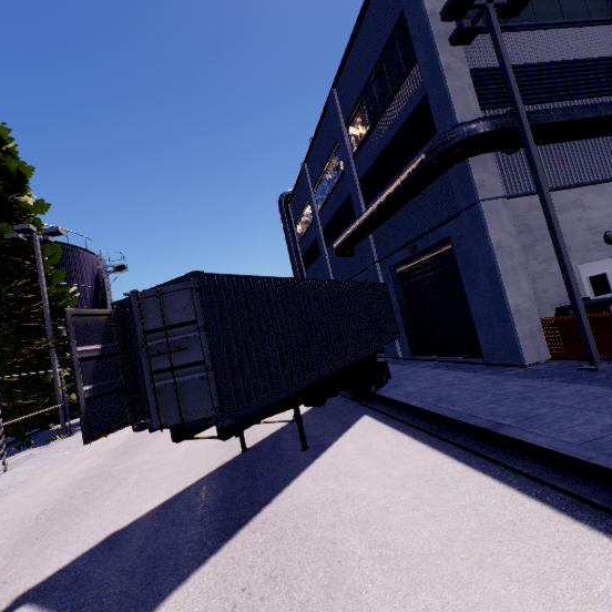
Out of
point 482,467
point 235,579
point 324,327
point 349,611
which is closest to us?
point 349,611

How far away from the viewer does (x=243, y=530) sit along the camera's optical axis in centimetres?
492

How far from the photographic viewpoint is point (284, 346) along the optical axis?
7.27 meters

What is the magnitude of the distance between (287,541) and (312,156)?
2527 centimetres

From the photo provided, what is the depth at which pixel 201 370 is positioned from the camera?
543cm

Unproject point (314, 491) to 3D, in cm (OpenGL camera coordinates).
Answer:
(11, -293, -568)

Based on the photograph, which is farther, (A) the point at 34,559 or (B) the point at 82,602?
(A) the point at 34,559

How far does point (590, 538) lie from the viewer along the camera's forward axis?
3565 millimetres

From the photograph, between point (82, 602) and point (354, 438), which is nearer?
point (82, 602)

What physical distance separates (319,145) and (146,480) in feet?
72.2

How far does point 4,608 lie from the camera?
4.19 meters

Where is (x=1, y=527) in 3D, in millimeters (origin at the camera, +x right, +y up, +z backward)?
(-6051, -4385, -6818)

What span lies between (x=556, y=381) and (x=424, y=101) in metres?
10.2

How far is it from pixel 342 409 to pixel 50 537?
727 centimetres

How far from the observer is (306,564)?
3.95 metres

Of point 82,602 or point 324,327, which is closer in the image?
point 82,602

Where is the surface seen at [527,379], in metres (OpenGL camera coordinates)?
(5.20, -1.73, -8.71)

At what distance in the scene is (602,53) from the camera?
42.6ft

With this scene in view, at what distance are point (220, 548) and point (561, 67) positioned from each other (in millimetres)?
17031

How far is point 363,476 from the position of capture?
589 cm

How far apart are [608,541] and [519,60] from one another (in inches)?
564

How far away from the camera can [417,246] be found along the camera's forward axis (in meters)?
15.0

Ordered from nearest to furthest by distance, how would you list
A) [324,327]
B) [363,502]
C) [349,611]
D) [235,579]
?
[349,611]
[235,579]
[363,502]
[324,327]
